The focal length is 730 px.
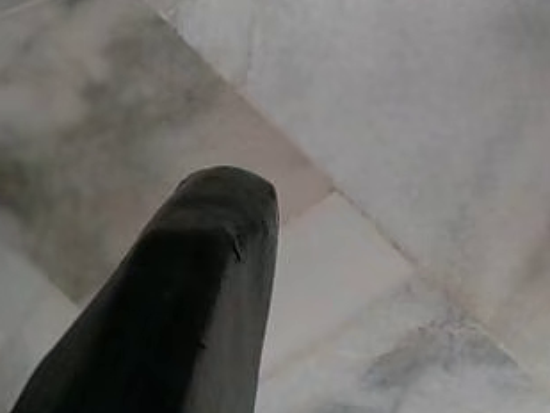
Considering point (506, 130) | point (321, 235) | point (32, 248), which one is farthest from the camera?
point (32, 248)

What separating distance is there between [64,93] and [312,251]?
29.2cm

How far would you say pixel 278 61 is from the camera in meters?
0.67

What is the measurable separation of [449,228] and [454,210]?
1.8 cm

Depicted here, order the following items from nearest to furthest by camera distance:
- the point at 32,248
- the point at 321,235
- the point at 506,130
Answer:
the point at 506,130
the point at 321,235
the point at 32,248

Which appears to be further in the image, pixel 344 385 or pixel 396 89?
pixel 344 385

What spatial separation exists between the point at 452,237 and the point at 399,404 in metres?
0.19

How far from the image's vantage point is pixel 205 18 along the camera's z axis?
679 mm

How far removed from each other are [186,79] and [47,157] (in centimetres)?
18.1

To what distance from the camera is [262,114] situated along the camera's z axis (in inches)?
27.15

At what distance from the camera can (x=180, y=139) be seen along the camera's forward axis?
28.60 inches

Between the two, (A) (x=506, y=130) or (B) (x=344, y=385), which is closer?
(A) (x=506, y=130)

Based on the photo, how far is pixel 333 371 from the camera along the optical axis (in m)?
0.75

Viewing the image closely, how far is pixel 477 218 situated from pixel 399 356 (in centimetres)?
16.5

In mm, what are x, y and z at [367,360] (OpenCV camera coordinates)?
(94, 153, 731)

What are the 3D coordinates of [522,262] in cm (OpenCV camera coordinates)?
(22.7, 5.3, 64.7)

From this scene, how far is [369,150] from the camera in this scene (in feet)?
2.18

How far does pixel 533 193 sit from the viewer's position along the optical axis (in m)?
0.63

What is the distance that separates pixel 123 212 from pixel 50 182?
3.36 inches

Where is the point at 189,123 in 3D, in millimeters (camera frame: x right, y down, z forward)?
(-80, -81, 718)

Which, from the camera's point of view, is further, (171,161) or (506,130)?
(171,161)

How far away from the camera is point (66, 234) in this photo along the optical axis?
808 millimetres

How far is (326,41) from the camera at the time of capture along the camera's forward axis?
64.9 cm
